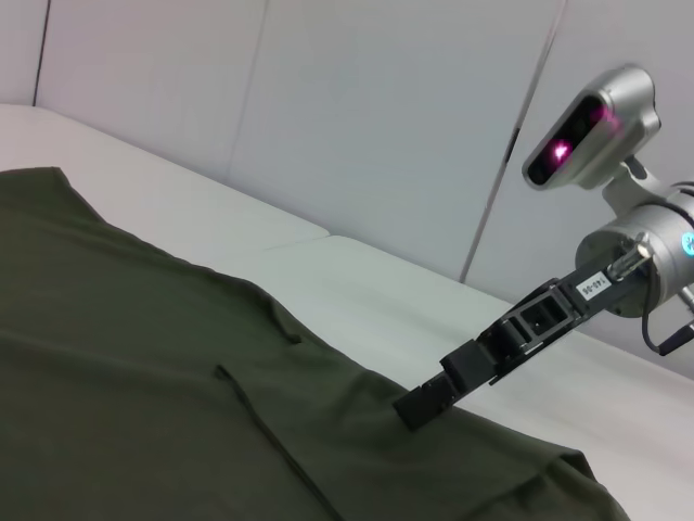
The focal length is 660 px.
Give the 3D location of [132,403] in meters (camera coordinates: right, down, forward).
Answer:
(-0.117, 0.079, 0.378)

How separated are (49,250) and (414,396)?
1.082ft

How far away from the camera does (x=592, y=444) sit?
1.670 ft

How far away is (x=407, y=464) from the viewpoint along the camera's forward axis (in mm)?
396

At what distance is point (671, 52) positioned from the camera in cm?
69.6

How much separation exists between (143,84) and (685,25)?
0.735 m

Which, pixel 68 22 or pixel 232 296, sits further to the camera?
pixel 68 22

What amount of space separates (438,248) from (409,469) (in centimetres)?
49.4

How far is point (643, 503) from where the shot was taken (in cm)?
44.6

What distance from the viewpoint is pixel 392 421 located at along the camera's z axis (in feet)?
1.424

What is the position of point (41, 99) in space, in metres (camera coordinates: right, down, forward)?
(-0.489, -0.272, 1.097)

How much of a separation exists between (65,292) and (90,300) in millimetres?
19

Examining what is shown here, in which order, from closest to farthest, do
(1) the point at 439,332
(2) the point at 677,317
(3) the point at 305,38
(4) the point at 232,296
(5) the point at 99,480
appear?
(5) the point at 99,480
(4) the point at 232,296
(1) the point at 439,332
(2) the point at 677,317
(3) the point at 305,38

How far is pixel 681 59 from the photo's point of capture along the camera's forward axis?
69.3 cm

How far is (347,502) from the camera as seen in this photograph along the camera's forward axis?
1.147 ft

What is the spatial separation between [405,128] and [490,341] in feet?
1.579

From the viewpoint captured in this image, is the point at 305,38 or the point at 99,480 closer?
the point at 99,480

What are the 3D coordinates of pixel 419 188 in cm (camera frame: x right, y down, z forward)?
(10.3, -9.9, 85.2)

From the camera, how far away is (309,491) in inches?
13.82

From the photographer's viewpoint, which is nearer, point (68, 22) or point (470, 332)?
point (470, 332)

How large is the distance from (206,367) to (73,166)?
49.2 centimetres

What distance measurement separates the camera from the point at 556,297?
0.418 meters

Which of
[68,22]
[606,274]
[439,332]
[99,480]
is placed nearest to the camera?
[99,480]
